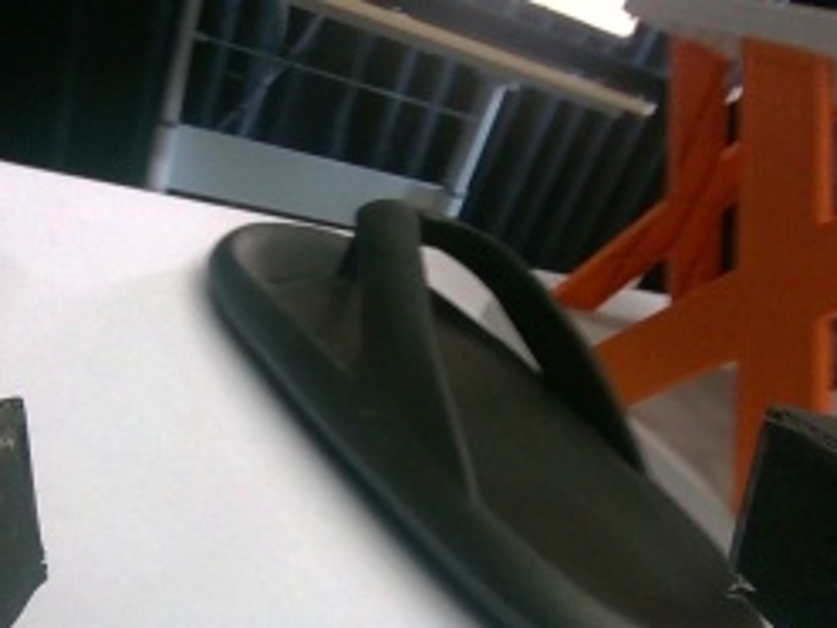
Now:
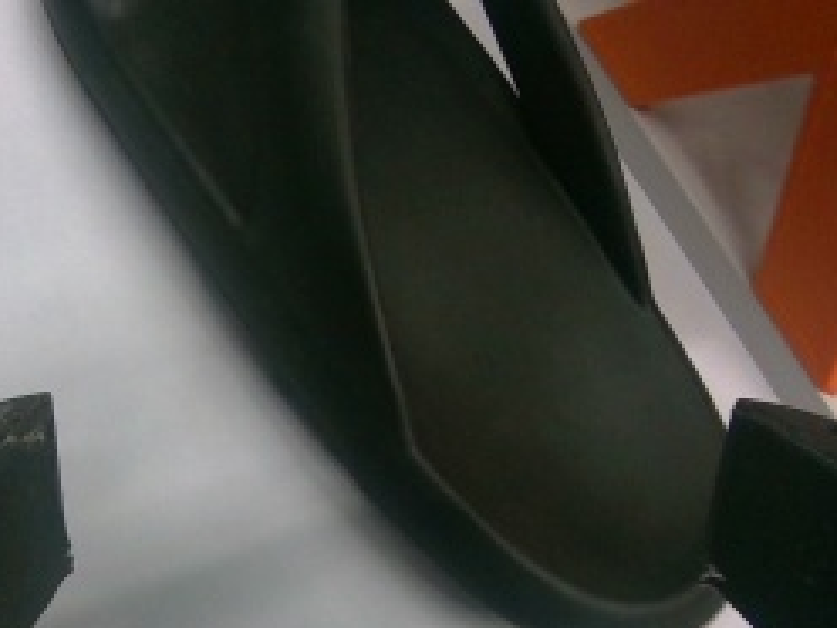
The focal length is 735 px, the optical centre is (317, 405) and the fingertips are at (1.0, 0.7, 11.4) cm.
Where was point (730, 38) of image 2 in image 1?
[679, 345]
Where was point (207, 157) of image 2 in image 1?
[323, 333]
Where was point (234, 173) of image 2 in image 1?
[342, 340]
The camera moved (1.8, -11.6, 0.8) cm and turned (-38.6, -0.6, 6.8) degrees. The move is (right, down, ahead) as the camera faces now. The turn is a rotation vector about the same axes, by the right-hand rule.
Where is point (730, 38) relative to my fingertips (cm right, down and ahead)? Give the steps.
In image 1: (679, 345)
Lens distortion: small
Without the rotation = (679, 345) rotated by (38.6, 0.6, -6.8) degrees = (786, -363)
Disparity in y = -363 − 38 = -401 px
Pixels from centre = -363 − 405 = -768 px
Depth = (focal length × move down − pixels from centre × move ahead) / disparity = (735 × (-11.6) − (-768) × 0.8) / (-401) = (-8526 − (-614.4)) / (-401) = -7911.6 / (-401) = 19.7 cm
Right of the camera ≈ 11.2 cm
Down from the camera ≈ -9.9 cm
From the fingertips = (right, down, depth) − fingertips = (11.2, -9.9, 19.7) − (1.0, 0.7, 11.4) = (10.2, -10.6, 8.3) cm
Between the fingers? no
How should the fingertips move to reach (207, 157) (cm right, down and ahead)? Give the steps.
In image 1: (323, 333)
Lens distortion: small
Without the rotation = (323, 333) rotated by (38.6, 0.6, -6.8) degrees = (285, -309)
Disparity in y = -309 − 157 = -466 px
Pixels from centre = -309 − 405 = -714 px
Depth = (focal length × move down − pixels from centre × move ahead) / disparity = (735 × (-11.6) − (-714) × 0.8) / (-466) = (-8526 − (-571.2)) / (-466) = -7954.8 / (-466) = 17.1 cm
Right of the camera = (x − centre x) × depth / focal length = (207 − 317) × 17.1 / 735 = -2.6 cm
Down from the camera = (y − centre y) × depth / focal length = (157 − 405) × 17.1 / 735 = -5.8 cm
From the fingertips = (right, down, depth) − fingertips = (-2.6, -5.8, 17.1) − (1.0, 0.7, 11.4) = (-3.6, -6.5, 5.7) cm
Between the fingers? no
